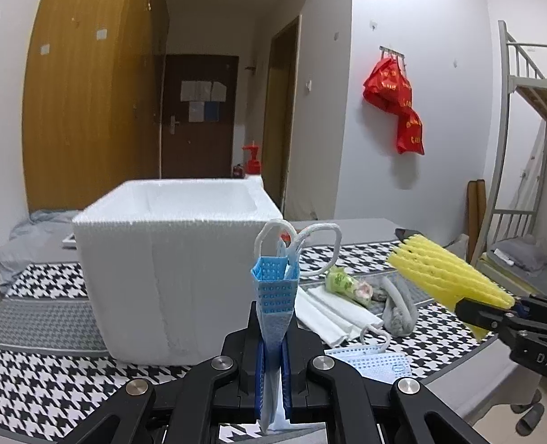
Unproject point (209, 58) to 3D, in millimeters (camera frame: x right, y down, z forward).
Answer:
(-893, -2345, 3364)

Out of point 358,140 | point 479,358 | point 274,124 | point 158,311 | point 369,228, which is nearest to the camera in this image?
point 158,311

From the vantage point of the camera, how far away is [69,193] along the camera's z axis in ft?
4.002

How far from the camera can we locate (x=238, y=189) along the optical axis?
34.9cm

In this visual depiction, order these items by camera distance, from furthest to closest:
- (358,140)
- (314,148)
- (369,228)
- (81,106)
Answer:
1. (314,148)
2. (358,140)
3. (81,106)
4. (369,228)

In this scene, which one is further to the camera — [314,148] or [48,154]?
[314,148]

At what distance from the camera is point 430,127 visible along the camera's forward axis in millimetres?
1634

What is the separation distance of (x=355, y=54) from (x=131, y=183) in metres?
1.508

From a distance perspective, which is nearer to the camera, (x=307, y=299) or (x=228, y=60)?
(x=307, y=299)

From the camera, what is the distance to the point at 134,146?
74.62 inches

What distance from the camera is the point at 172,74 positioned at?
3.295 meters

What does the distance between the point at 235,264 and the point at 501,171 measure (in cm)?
155.4

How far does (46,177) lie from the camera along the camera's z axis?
3.748ft

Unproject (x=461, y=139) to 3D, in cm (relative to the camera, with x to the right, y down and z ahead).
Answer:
(149.5, -68.2, 176.5)

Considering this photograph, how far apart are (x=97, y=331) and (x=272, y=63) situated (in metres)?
3.001

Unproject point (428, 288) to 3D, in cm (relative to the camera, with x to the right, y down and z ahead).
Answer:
(12.4, 5.1, 19.1)

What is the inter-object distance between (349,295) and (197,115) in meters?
3.794

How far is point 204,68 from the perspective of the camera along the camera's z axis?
133.77 inches

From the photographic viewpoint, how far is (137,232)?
0.637 feet

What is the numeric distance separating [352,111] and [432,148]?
745 millimetres

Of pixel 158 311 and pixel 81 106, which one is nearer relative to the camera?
pixel 158 311

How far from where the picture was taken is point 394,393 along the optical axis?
0.056 m

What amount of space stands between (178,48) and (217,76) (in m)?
0.741
